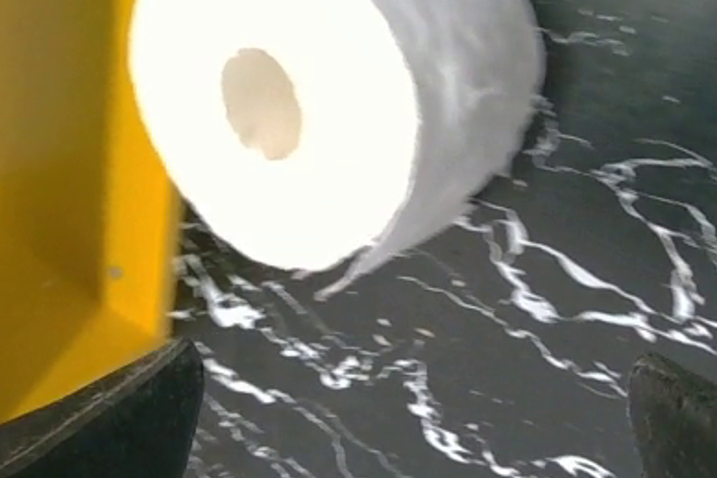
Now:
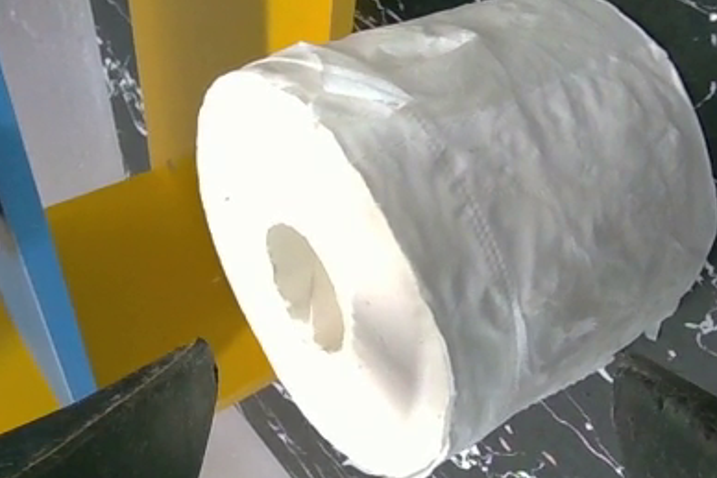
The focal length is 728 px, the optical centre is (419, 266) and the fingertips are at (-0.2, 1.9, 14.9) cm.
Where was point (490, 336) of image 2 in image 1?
[436, 82]
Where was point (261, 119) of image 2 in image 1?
out of view
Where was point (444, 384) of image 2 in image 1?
[414, 113]
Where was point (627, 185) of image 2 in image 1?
[489, 8]
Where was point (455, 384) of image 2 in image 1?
[421, 113]
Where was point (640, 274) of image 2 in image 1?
[506, 75]
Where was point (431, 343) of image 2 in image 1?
[400, 81]
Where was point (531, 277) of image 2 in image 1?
[451, 48]
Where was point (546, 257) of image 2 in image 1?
[456, 38]
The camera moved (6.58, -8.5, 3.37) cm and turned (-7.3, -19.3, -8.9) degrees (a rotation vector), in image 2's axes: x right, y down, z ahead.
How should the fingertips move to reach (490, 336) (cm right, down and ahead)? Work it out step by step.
In image 1: (436, 82)
Lens distortion: small
Without the rotation = (436, 82) rotated by (7.3, 19.3, 8.9) degrees = (740, -14)
Disparity in y = -14 - 336 = -350 px
Pixels from centre = -14 - 266 = -280 px
Depth = (focal length × move down - pixels from centre × move ahead) / disparity = (728 × (-8.5) - (-280) × 3.37) / (-350) = (-6188 - (-943.6)) / (-350) = -5244.4 / (-350) = 15.0 cm
Right of the camera = (x - centre x) × depth / focal length = (490 - 419) × 15.0 / 728 = 1.5 cm
Down from the camera = (y - centre y) × depth / focal length = (336 - 266) × 15.0 / 728 = 1.4 cm
Offset = (right, down, depth) - fingertips = (1.5, 1.4, 15.0) - (-0.2, 1.9, 14.9) = (1.7, -0.5, 0.1) cm
If I closed now, would that point be between the fingertips? yes
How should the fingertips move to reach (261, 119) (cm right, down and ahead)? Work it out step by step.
In image 1: out of view, so can't triangulate
Depth ≈ 16.2 cm
Right of the camera = (x - centre x) × depth / focal length = (261 - 419) × 16.2 / 728 = -3.5 cm
Down from the camera = (y - centre y) × depth / focal length = (119 - 266) × 16.2 / 728 = -3.3 cm
Offset = (right, down, depth) - fingertips = (-3.5, -3.3, 16.2) - (-0.2, 1.9, 14.9) = (-3.3, -5.2, 1.3) cm
If I closed now, would that point be between the fingertips? no
